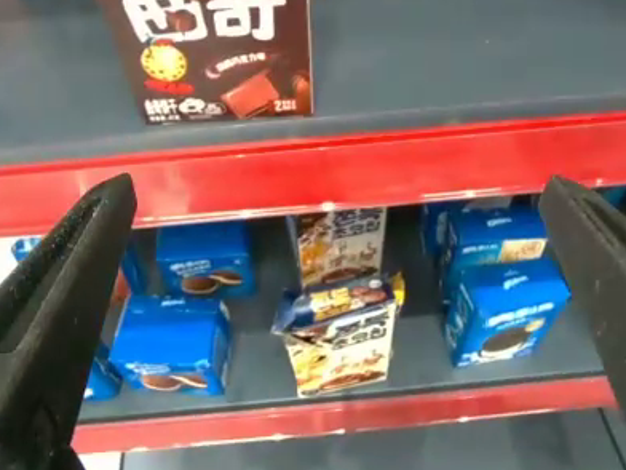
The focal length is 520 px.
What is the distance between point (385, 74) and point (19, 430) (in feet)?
0.790

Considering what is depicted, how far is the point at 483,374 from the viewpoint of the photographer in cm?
58.8

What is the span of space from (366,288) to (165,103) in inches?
11.52

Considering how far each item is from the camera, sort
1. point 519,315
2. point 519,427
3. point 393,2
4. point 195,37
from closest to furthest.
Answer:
1. point 195,37
2. point 393,2
3. point 519,315
4. point 519,427

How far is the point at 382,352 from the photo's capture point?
1.756ft

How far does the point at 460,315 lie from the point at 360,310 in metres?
0.136

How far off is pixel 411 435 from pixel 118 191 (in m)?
0.873

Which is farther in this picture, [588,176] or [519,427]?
[519,427]

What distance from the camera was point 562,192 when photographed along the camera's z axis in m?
0.119

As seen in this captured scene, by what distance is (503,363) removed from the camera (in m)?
0.595

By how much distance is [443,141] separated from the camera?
0.263 meters

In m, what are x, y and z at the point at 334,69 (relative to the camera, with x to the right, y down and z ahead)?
(0.011, -0.088, 0.275)

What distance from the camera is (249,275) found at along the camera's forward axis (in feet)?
2.020

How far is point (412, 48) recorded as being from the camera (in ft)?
0.930

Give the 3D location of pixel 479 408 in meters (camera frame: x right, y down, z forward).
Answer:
(0.187, 0.194, 0.595)

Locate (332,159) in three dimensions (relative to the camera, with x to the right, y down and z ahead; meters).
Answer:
(0.010, -0.038, 0.262)

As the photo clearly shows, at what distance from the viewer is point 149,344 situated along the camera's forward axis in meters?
0.527

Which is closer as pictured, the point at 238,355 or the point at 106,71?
the point at 106,71

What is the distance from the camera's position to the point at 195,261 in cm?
58.9

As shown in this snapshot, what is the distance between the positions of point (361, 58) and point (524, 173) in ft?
0.350

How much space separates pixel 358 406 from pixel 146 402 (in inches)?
9.10

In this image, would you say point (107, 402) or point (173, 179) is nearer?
point (173, 179)

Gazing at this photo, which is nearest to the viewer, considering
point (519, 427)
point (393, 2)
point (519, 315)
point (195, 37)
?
point (195, 37)
